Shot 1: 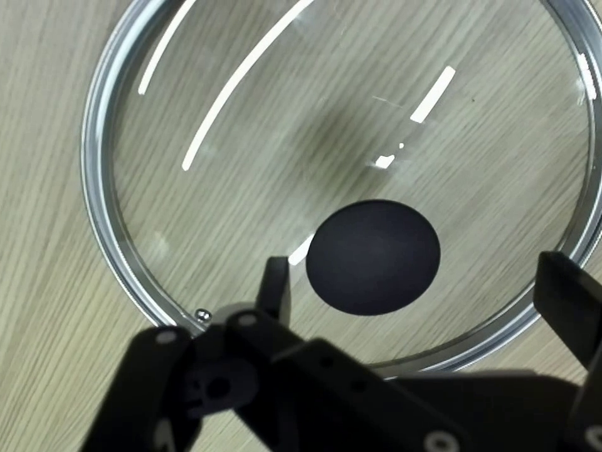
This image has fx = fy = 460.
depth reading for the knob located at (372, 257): 7.5 inches
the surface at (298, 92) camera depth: 9.1 inches
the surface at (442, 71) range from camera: 8.9 inches
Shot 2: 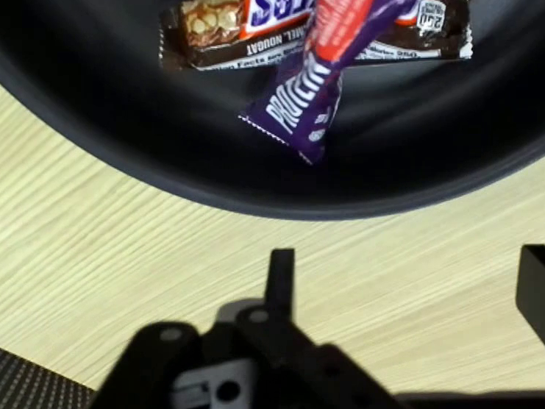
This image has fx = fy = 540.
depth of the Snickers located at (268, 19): 9.4 inches
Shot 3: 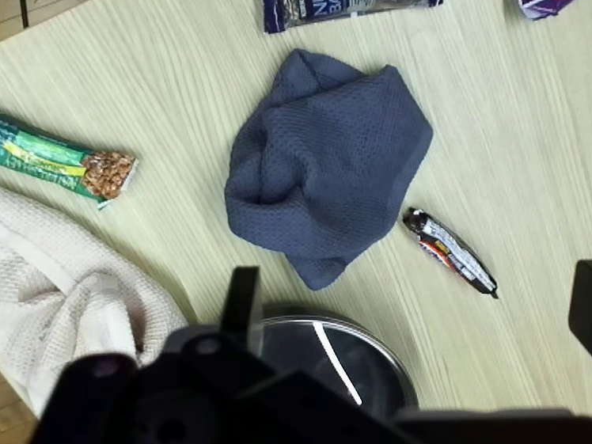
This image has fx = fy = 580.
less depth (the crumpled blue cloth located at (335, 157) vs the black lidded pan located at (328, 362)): the crumpled blue cloth
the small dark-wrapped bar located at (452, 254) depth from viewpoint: 23.5 inches
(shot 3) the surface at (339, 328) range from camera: 22.0 inches
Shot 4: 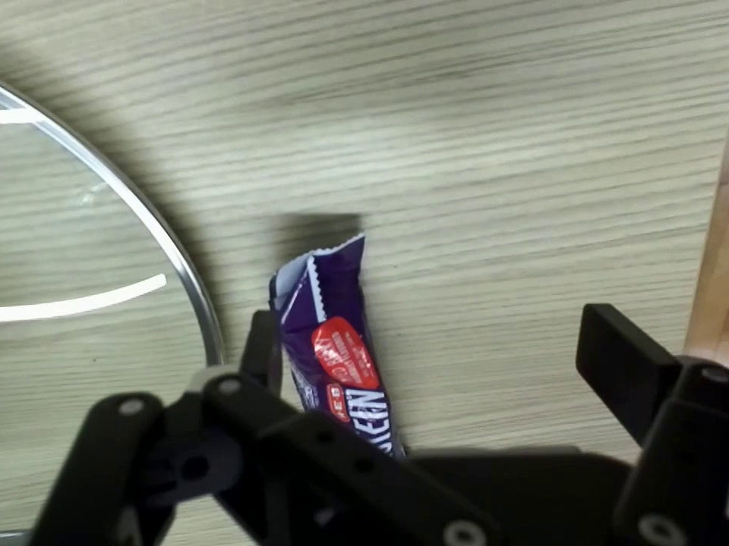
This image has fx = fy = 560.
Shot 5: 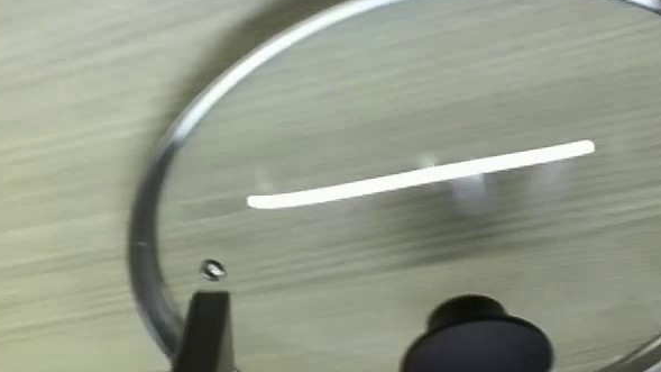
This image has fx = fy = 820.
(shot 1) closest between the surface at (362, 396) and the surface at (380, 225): the surface at (362, 396)
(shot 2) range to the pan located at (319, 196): 10.5 inches
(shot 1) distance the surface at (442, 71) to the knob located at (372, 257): 4.1 inches
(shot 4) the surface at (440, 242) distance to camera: 9.2 inches
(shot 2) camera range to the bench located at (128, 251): 15.4 inches
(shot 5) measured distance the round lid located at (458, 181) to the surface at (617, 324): 5.0 inches
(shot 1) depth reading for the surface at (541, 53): 8.7 inches
